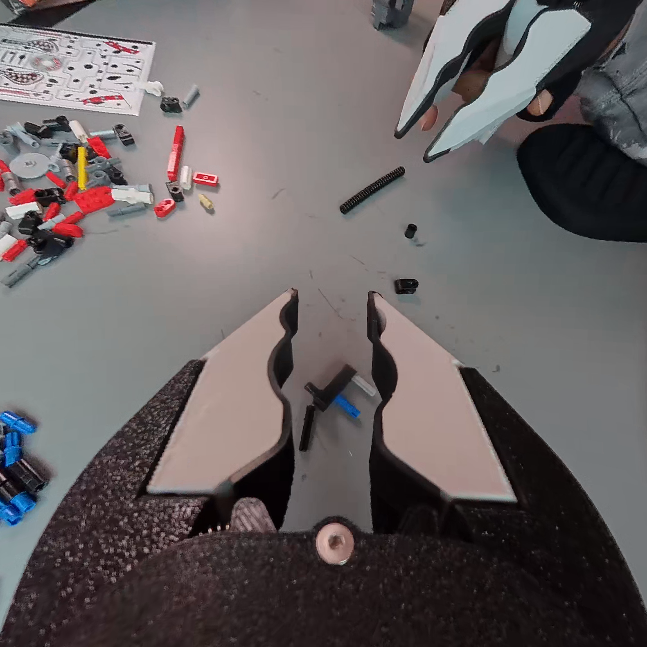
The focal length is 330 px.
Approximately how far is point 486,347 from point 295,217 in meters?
0.162

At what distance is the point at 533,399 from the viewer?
20.1 cm

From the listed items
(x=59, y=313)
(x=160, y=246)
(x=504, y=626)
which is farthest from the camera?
(x=160, y=246)

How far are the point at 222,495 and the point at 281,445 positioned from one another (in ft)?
0.049

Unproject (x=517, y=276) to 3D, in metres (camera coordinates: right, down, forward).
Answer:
(0.146, -0.035, 0.243)

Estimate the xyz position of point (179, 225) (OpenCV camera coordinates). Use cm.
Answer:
(-9.7, -6.6, 23.0)

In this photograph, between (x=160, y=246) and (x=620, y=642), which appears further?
(x=160, y=246)

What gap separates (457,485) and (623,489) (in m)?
0.199

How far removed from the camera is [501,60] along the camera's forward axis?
227 millimetres

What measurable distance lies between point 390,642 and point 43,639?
0.047m

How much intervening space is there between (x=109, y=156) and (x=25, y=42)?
0.160 m

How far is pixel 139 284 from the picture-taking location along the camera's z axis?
0.208 metres

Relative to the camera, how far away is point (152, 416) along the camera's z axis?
0.258ft

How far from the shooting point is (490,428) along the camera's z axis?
0.074 metres

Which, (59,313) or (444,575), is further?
(59,313)

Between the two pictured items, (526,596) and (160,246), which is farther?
(160,246)

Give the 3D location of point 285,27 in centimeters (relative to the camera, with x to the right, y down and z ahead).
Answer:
(-3.9, -31.1, 35.8)

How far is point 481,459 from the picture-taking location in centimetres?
6.7

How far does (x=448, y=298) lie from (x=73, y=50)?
380mm

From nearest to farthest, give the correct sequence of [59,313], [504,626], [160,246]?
[504,626] → [59,313] → [160,246]

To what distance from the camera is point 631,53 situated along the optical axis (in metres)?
0.242

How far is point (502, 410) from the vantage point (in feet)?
0.257

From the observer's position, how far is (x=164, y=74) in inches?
11.82
